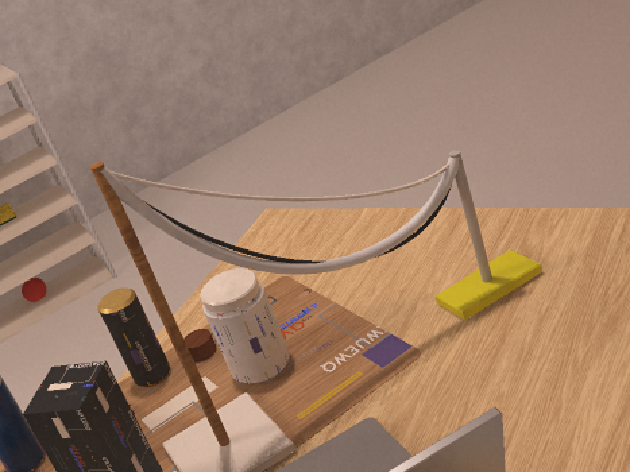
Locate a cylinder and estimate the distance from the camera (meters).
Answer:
(200, 344), 1.229 meters

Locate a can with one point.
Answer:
(134, 337)

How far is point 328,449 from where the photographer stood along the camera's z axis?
3.323 feet

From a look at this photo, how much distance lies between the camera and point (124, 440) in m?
0.945

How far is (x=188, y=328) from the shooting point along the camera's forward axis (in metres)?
1.319

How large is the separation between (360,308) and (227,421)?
0.828 ft

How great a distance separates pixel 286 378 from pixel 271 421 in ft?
0.305

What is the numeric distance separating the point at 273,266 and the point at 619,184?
6.050 feet

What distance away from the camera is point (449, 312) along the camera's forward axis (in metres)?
1.178

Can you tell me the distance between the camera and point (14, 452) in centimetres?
111.7

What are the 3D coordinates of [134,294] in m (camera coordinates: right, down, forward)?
(-0.234, 0.076, 1.176)

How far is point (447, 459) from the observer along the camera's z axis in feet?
2.265

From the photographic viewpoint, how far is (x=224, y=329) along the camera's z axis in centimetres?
111.7

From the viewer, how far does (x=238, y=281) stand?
3.708 ft

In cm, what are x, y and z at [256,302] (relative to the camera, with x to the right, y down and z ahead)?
(-7.1, 8.1, 111.4)

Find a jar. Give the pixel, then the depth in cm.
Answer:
[244,325], 111.3 cm
